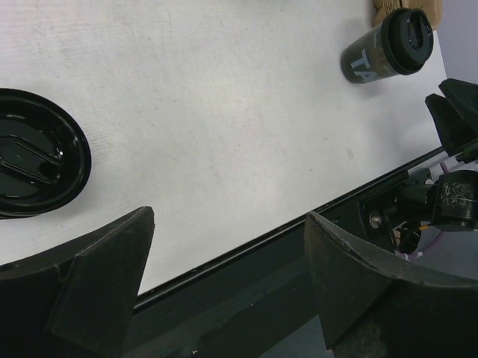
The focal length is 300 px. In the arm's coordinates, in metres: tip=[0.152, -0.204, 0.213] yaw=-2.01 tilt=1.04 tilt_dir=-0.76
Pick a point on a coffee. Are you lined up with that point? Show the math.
Coffee: at (388, 45)
Spot straight below the gripper: (149, 207)
Offset right in the image ~ 0.275 m
Offset up in the image ~ 0.213 m
Image right, in the arm's axes = (cos(yaw), sin(yaw)) = (cos(-2.01), sin(-2.01)) = (-0.425, -0.905)
Image up, in the arm's axes = (-sin(yaw), cos(yaw)) = (0.905, -0.425)
Move = offset right * image right + offset up * image up = 0.275 * (-0.425, -0.905) + 0.213 * (0.905, -0.425) = (0.076, -0.339) m
New position = tip + move = (0.152, -0.204) + (0.076, -0.339) = (0.228, -0.543) m
Length of the move = sqrt(0.076**2 + (-0.339)**2) = 0.347 m
Lined up (within 0.02 m)? 0.347 >= 0.02, so no
